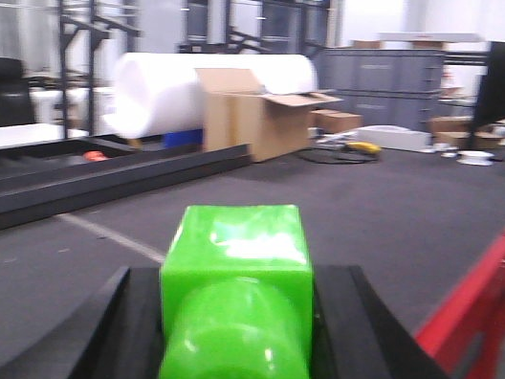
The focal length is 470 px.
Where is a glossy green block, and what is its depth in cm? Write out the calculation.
Position in the image: (236, 270)
Edges: (163, 309), (312, 309)
Size in the image = 312 - 163 = 149 px
Actual size ≈ 3.2 cm
Distance = focal length · actual size / size in the image = 470 · 3.2 / 149 = 10.1 cm
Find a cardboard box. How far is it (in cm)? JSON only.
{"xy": [240, 116], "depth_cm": 170.7}
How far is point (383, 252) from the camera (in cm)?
97.3
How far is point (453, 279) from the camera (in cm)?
86.1
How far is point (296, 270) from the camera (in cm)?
10.1
